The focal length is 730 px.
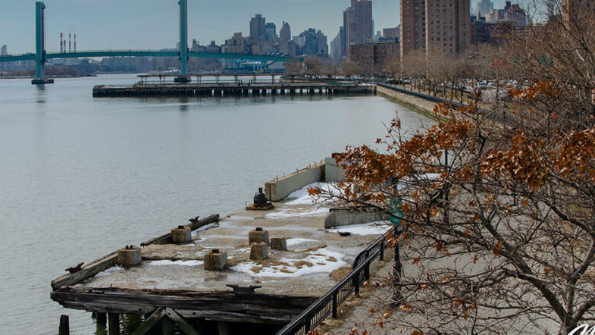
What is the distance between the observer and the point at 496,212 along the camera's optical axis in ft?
23.0

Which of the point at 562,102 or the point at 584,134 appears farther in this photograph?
the point at 562,102

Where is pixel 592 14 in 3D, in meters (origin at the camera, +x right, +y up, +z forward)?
(10.87, 5.64, 27.53)

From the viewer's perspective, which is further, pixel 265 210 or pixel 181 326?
pixel 265 210

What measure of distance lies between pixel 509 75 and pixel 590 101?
23431 mm

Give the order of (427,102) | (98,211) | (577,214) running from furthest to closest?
(427,102)
(98,211)
(577,214)

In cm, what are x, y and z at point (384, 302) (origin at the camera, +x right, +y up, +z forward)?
(92, -142, 787)

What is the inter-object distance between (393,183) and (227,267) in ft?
34.0

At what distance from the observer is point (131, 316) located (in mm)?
17991

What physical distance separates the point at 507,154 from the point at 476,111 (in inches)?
96.3

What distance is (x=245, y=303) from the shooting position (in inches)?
585

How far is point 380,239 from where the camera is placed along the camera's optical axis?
16.0 m

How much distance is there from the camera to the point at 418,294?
12892mm

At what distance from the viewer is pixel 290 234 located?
21180 millimetres

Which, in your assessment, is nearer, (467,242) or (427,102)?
(467,242)

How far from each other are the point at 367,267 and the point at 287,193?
13736mm

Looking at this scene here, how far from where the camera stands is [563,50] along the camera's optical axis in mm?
11047

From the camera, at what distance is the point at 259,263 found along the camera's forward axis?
688 inches

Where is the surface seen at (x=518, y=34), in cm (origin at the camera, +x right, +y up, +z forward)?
(773, 465, 2597)

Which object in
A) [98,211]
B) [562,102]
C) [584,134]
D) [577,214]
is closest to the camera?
[584,134]

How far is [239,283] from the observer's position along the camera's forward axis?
15888 millimetres

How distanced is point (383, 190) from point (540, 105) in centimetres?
1354

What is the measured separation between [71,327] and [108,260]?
6.01 feet
